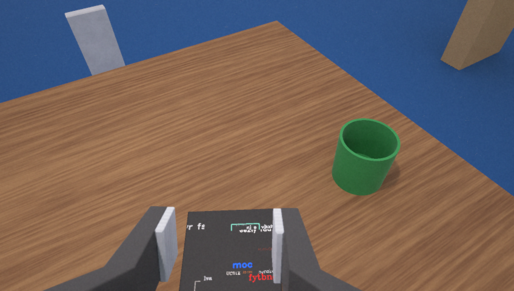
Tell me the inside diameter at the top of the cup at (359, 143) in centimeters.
4.9
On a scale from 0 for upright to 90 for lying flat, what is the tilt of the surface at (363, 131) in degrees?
1
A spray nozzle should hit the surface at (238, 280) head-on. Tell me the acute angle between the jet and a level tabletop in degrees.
90
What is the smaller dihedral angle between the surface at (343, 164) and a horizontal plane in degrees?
89
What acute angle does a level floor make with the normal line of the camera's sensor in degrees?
47
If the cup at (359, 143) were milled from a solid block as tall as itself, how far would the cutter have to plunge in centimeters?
4.6
